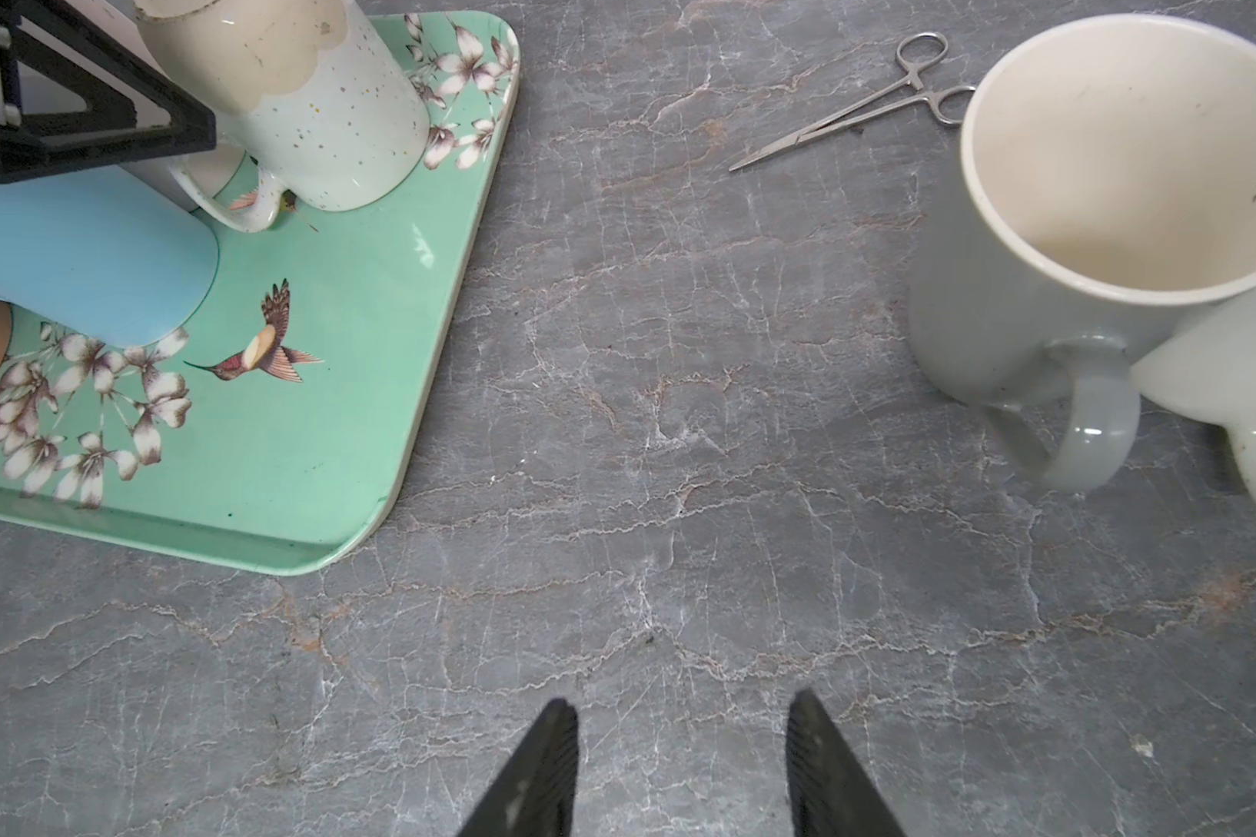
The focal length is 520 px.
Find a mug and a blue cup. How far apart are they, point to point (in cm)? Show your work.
Mug: at (1145, 188), depth ≈ 16.5 cm
Blue cup: at (74, 246), depth ≈ 24.0 cm
Difference across the image ≈ 42.5 cm
Depth difference = 24.0 − 16.5 = 7.5 cm
Straight-line distance = √(difference across the image² + depth difference²) = √(42.5² + 7.5²) = 43.2 cm
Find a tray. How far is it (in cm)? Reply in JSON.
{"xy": [131, 447], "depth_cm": 27.4}
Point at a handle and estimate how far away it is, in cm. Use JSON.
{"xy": [1073, 466], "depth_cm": 13.1}
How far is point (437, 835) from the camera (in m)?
0.202
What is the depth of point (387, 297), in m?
0.276
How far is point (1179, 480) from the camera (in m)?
0.197
